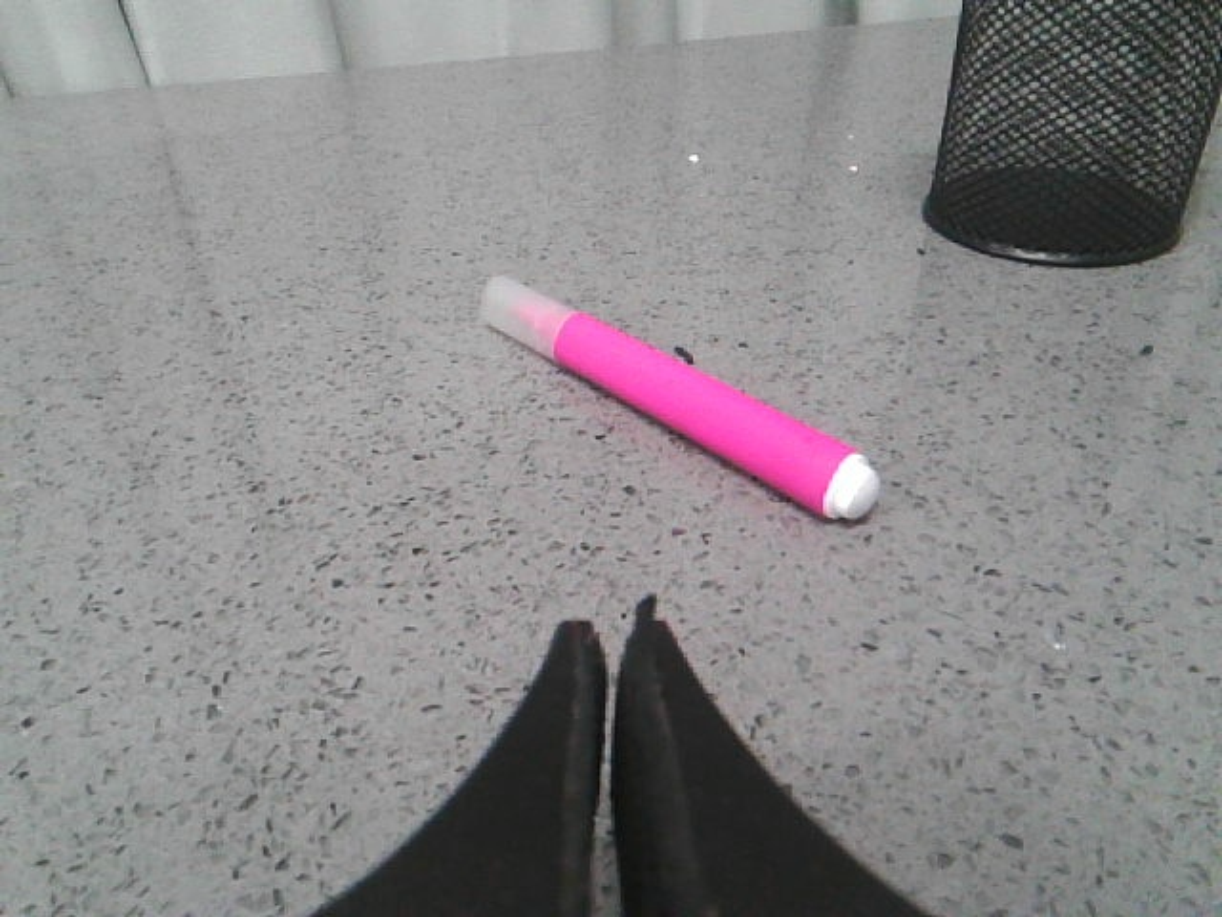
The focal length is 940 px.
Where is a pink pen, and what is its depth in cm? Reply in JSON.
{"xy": [682, 396], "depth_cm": 22.7}
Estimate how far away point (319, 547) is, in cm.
20.5
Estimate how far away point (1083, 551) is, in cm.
19.4
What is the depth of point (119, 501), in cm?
22.1
